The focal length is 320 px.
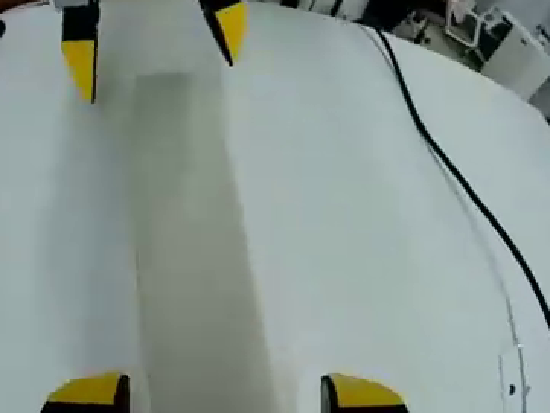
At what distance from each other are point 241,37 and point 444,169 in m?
0.225

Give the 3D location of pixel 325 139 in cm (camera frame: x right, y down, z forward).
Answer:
(4.2, -5.4, 25.6)

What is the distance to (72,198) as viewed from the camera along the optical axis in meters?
0.171

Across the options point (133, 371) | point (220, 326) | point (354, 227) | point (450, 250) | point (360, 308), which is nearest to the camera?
point (133, 371)

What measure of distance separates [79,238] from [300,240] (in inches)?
5.32

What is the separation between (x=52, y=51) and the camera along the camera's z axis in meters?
0.235

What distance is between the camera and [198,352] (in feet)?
0.494

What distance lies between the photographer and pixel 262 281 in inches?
7.15

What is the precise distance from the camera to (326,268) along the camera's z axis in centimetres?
19.8

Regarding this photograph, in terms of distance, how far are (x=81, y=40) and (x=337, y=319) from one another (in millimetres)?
231

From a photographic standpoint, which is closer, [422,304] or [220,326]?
[220,326]

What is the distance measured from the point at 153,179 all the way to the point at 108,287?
0.075 metres

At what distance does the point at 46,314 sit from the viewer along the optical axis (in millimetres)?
134

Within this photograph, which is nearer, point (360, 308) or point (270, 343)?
point (270, 343)

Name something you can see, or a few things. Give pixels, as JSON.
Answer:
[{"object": "blurred grey shadow band", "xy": [194, 278]}]

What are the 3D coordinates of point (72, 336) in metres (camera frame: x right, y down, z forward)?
(-0.104, 0.067, 0.133)

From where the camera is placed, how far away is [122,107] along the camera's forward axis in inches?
8.56

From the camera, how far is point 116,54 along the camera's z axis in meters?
0.249
